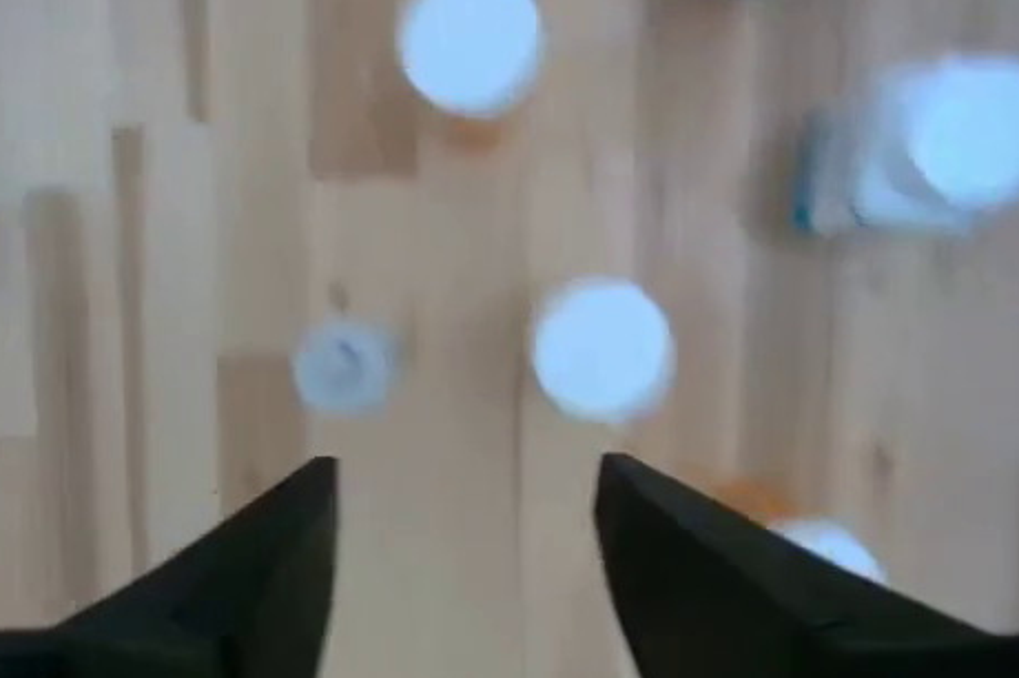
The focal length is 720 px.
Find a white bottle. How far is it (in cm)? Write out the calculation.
Pixel: (938, 151)
Edges: (931, 63), (931, 231)
Apparent size = 231 - 63 = 168 px
Physical size ≈ 4.9 cm
Distance = focal length × physical size / apparent size = 720 × 4.9 / 168 = 21.0 cm
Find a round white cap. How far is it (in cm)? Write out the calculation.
Pixel: (346, 360)
Edges: (293, 367), (395, 367)
Apparent size = 395 - 293 = 102 px
Physical size ≈ 4.3 cm
Distance = focal length × physical size / apparent size = 720 × 4.3 / 102 = 30.4 cm
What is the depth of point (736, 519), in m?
0.083
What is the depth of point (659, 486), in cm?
9.4
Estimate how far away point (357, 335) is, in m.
0.308
